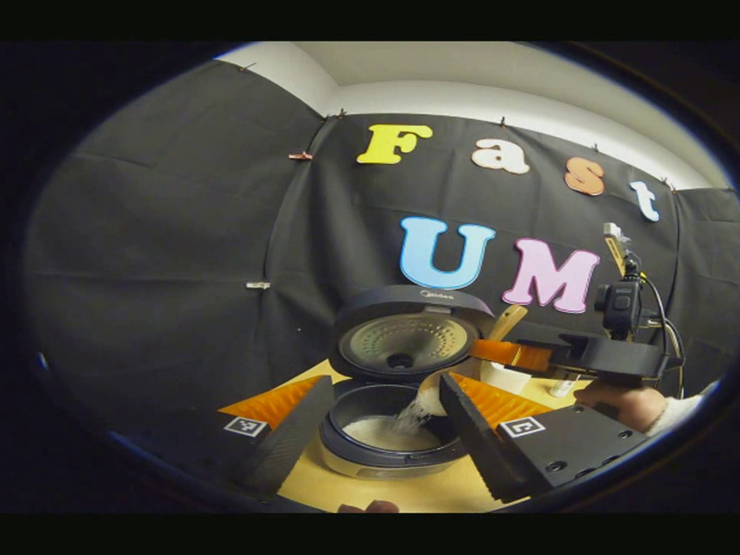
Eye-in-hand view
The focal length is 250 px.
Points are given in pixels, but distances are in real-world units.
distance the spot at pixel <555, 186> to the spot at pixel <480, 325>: 820mm
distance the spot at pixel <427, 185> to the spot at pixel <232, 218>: 747mm
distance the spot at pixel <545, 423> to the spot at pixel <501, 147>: 1030mm
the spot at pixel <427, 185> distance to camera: 835mm
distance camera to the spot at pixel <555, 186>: 679mm
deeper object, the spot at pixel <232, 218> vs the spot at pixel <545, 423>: the spot at pixel <232, 218>
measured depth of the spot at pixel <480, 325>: 304mm
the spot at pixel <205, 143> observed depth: 585mm
